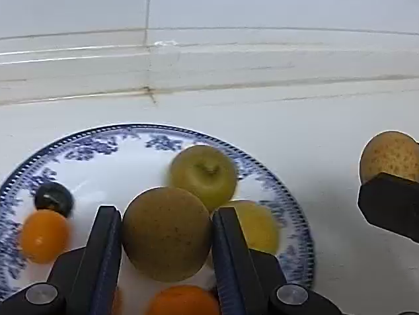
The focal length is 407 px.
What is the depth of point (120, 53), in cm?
38.7
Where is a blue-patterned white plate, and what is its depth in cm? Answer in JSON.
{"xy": [13, 215], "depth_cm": 25.8}
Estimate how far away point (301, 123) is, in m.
0.395
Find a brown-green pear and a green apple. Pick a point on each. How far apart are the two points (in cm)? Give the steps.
Brown-green pear: pixel (166, 241), depth ≈ 11.2 cm
Green apple: pixel (204, 173), depth ≈ 26.4 cm
Offset in the image plane ≈ 2.5 cm
Depth offset = 26.4 - 11.2 = 15.2 cm
Distance = √(offset in the image plane² + depth offset²) = √(2.5² + 15.2²) = 15.4 cm
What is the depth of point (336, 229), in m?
0.287
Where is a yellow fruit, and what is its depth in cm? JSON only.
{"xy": [259, 225], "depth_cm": 23.1}
